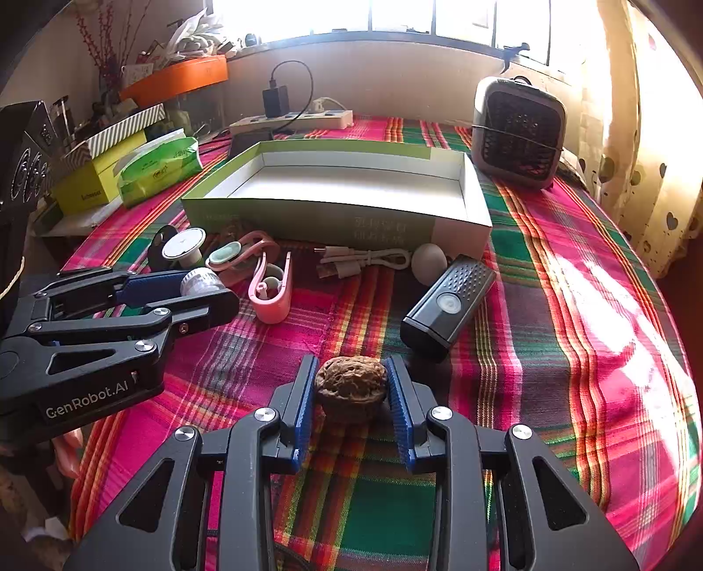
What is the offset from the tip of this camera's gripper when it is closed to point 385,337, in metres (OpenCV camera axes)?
(0.018, -0.014, 0.011)

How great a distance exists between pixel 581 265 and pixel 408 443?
23.0cm

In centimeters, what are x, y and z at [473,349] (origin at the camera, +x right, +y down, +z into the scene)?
(6.6, 2.9, 13.3)

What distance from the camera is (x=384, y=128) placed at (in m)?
0.43

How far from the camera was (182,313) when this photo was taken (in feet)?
0.35

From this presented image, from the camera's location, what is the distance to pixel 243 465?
5.5cm

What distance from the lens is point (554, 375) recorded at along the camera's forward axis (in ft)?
0.37

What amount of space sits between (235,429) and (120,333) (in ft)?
0.19

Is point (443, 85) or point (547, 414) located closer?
point (547, 414)

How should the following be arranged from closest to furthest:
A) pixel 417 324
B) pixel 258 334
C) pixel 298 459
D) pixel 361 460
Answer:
pixel 298 459 → pixel 361 460 → pixel 417 324 → pixel 258 334

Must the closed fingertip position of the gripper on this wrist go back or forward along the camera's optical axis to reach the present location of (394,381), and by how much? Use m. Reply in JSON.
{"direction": "back", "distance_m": 0.033}

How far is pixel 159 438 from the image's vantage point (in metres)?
0.10

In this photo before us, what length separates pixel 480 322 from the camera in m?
0.14

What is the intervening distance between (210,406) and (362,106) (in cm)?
64.3

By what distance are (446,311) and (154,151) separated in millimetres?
426

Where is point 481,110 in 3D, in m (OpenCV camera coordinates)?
(0.154, -0.215, 0.233)

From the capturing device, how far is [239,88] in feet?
1.64

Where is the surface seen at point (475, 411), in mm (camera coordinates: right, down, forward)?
(60, 55, 110)

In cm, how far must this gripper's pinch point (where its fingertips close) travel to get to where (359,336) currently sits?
1.9

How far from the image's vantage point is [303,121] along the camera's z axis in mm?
421

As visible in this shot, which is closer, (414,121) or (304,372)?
(304,372)

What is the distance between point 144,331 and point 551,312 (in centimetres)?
22.3

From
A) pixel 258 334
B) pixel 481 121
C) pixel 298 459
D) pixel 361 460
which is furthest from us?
pixel 481 121

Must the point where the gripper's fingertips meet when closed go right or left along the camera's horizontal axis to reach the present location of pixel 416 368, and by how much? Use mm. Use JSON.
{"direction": "right", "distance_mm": 32}

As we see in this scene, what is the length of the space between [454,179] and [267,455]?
0.967 ft

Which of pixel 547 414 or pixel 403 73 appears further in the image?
pixel 403 73

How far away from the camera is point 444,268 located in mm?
148
